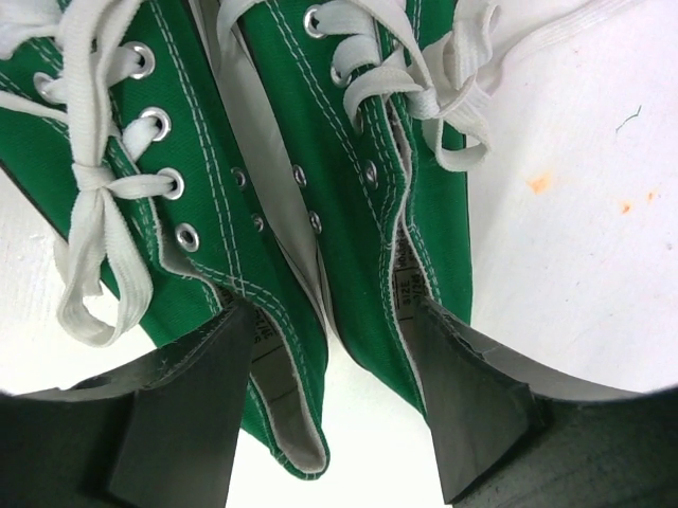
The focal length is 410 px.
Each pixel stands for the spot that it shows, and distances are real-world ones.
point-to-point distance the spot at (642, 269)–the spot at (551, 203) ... 8 cm.
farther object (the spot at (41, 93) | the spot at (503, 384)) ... The spot at (41, 93).
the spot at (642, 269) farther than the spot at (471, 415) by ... 16 cm.
